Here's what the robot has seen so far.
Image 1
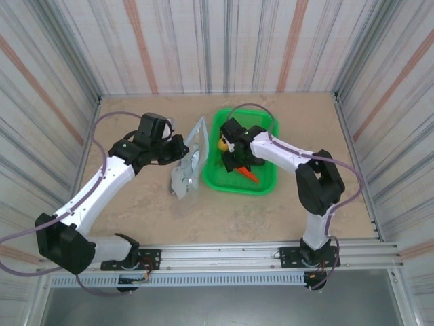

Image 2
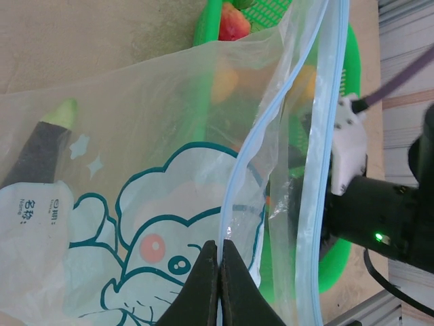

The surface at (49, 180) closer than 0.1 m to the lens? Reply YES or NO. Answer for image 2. NO.
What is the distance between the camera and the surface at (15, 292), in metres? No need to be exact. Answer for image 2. 0.21 m.
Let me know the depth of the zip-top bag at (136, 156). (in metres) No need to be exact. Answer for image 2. 0.26 m.
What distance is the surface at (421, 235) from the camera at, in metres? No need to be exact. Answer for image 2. 0.17 m.
